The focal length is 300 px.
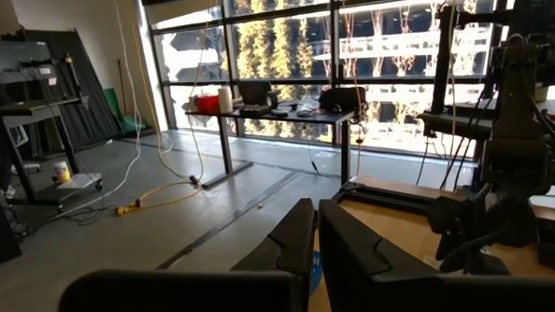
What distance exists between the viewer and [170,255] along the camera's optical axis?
6.570ft

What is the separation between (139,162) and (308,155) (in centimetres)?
209.3

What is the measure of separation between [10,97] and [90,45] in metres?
1.921

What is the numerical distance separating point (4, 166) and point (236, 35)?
108.62 inches

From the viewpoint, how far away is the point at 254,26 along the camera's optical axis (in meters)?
3.623

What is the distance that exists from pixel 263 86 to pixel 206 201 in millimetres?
1134

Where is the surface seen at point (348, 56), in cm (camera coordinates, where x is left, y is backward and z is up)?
(-74.3, -316.8, 104.7)

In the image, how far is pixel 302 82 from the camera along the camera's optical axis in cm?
351.8

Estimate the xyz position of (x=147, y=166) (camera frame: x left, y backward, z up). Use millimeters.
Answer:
(1537, -3598, -128)

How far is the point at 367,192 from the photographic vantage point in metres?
0.885

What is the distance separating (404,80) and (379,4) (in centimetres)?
76.4

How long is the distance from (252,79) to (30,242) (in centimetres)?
273.5

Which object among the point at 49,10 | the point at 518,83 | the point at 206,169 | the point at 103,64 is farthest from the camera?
the point at 103,64

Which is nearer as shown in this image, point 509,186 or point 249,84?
point 509,186

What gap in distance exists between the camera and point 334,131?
11.674 ft

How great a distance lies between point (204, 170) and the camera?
3375mm

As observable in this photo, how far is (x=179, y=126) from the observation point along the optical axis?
15.856 feet

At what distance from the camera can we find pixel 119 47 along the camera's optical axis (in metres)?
4.424

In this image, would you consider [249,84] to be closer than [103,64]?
Yes

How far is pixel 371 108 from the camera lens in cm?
323.8

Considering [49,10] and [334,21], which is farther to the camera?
[49,10]

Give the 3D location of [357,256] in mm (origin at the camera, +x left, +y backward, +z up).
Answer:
(-17, -65, -22)

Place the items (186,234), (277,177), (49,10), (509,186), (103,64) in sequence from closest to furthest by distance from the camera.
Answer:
1. (509,186)
2. (186,234)
3. (277,177)
4. (49,10)
5. (103,64)
